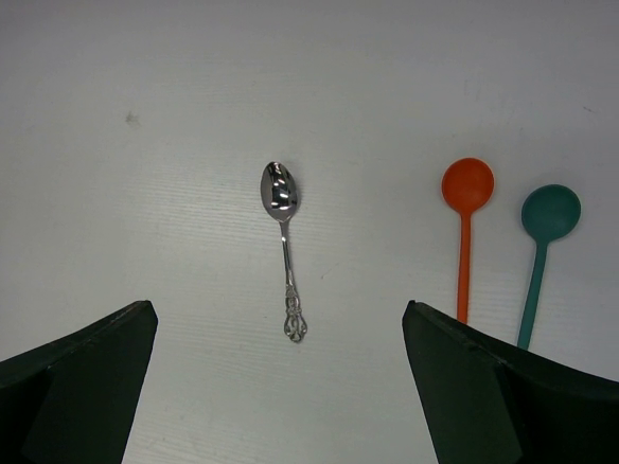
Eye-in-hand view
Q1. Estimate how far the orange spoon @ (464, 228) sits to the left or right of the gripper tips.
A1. 157 mm to the right

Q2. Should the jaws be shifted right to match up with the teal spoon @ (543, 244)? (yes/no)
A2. yes

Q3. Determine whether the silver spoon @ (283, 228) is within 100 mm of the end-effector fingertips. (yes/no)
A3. no

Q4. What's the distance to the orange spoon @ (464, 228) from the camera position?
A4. about 348 mm

